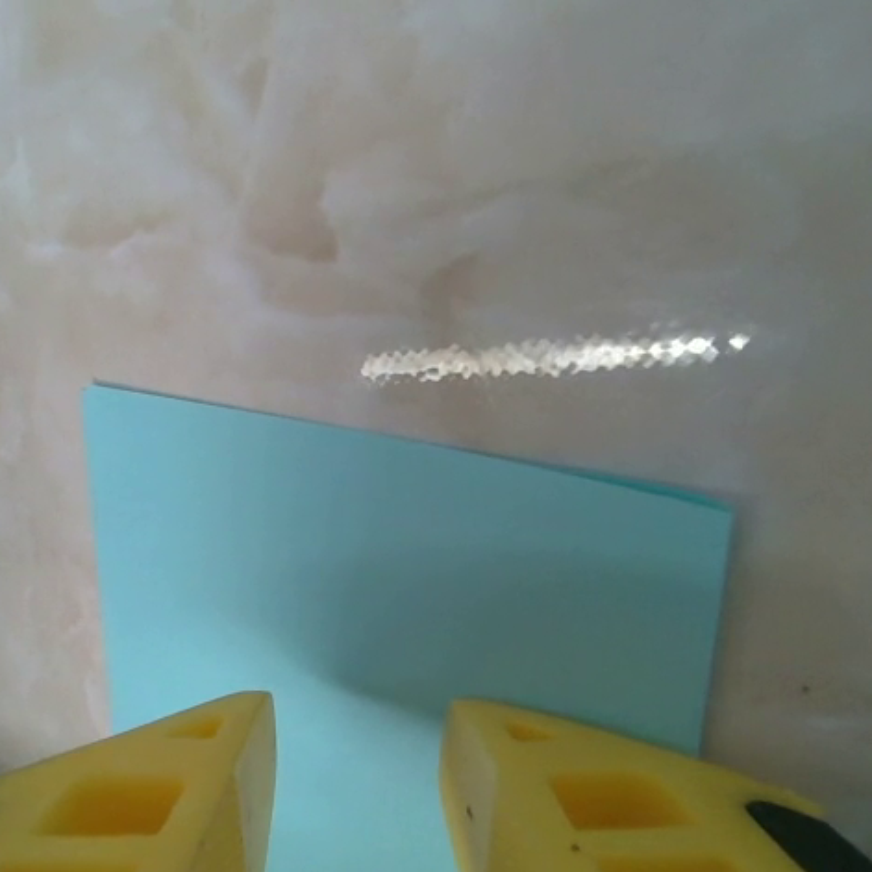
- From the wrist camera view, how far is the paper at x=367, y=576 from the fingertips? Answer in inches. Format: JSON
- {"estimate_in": 0.8}
